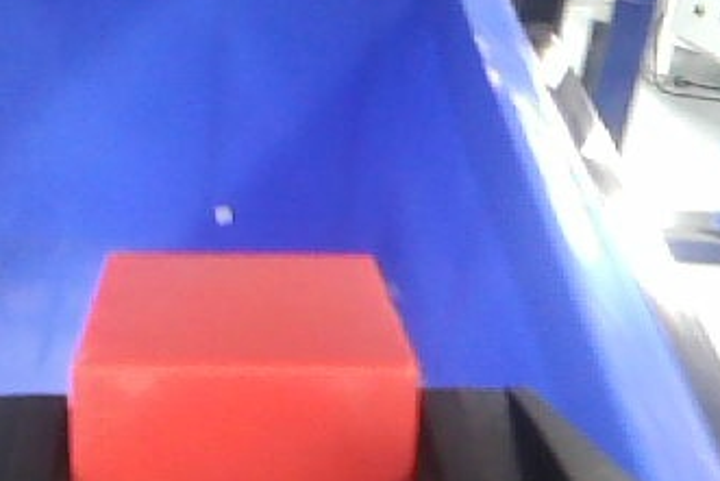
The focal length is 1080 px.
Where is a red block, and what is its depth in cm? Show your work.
Pixel: (246, 395)
Edges: (72, 459), (414, 459)
Apparent size = 414 - 72 = 342 px
Real size ≈ 3.3 cm
Depth = focal length * real size / apparent size = 1080 * 3.3 / 342 = 10.4 cm
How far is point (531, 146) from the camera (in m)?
0.329
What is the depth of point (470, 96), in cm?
39.3
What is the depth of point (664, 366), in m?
0.251
